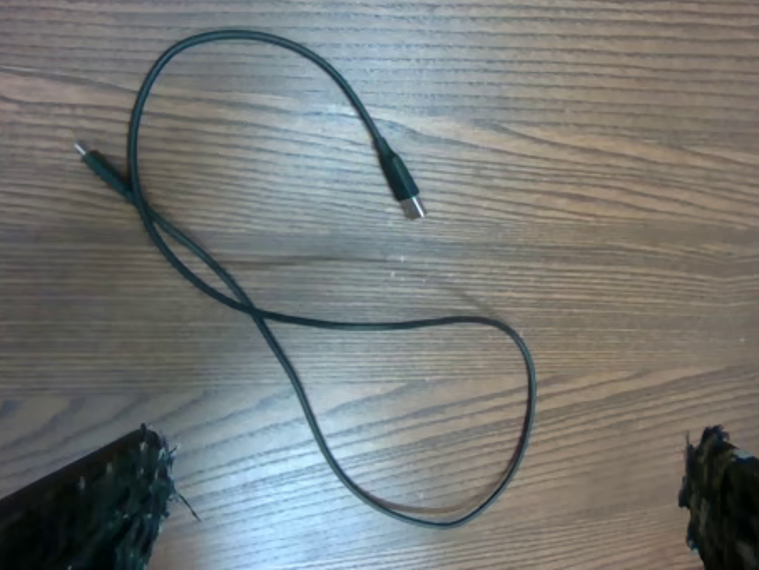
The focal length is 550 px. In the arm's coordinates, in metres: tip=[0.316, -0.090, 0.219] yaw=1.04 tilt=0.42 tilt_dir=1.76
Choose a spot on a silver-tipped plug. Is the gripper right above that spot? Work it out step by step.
Silver-tipped plug: pixel (412, 204)
Spot straight below the gripper: (304, 257)
Error right in the image ≈ 0.061 m
Error up in the image ≈ 0.029 m
Image right, in the arm's axes = (cos(yaw), sin(yaw)) = (cos(1.04), sin(1.04)) = (0.506, 0.862)
Image up, in the arm's axes = (-sin(yaw), cos(yaw)) = (-0.862, 0.506)
Move = error right * image right + error up * image up = 0.061 * (0.506, 0.862) + 0.029 * (-0.862, 0.506) = (0.006, 0.067) m
New position = tip + move = (0.316, -0.090) + (0.006, 0.067) = (0.322, -0.023) m
Length of the move = sqrt(0.006^2 + 0.067^2) = 0.067 m
Lined up (within 0.02 m)? 0.067 >= 0.02, so no
